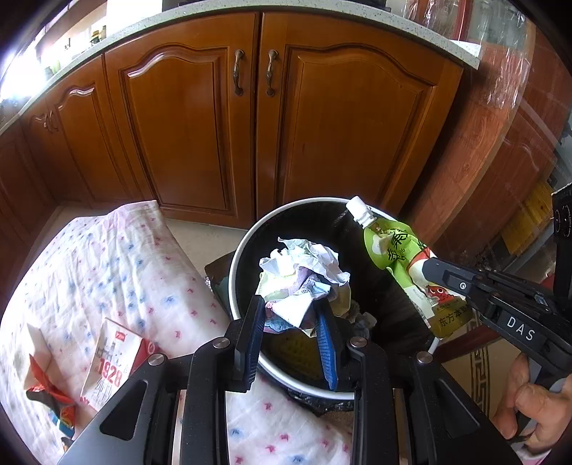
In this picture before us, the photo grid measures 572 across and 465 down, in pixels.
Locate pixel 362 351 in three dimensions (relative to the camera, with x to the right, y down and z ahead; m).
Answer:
(0.026, 0.039, 0.070)

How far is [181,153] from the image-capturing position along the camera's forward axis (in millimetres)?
538

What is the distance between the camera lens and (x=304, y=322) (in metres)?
0.098

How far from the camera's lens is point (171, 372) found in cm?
6.3

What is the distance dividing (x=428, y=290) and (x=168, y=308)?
0.681ft

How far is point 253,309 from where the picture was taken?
0.327ft

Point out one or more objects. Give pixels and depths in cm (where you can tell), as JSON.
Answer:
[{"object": "red snack wrapper", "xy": [46, 390]}, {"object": "pouch", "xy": [397, 250], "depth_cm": 15.7}, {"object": "red-and-white carton", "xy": [110, 368]}, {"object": "round trash bin", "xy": [238, 258], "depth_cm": 17.3}, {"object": "crumpled paper wad", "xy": [304, 268], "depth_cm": 11.1}, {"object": "patterned white cloth", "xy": [107, 268], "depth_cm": 17.8}]

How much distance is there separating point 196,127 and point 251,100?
0.166 metres

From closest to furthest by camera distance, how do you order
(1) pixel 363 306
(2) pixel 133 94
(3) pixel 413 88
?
(1) pixel 363 306 → (3) pixel 413 88 → (2) pixel 133 94

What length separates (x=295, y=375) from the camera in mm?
123

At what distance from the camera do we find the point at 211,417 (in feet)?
0.136

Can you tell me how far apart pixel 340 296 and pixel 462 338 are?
0.439 meters

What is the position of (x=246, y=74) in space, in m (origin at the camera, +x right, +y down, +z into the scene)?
(-0.092, -0.361, 0.361)

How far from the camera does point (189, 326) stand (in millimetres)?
156

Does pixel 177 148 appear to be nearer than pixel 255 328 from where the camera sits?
No

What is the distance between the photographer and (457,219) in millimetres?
468

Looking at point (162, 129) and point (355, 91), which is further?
point (162, 129)

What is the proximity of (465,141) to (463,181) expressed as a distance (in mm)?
111
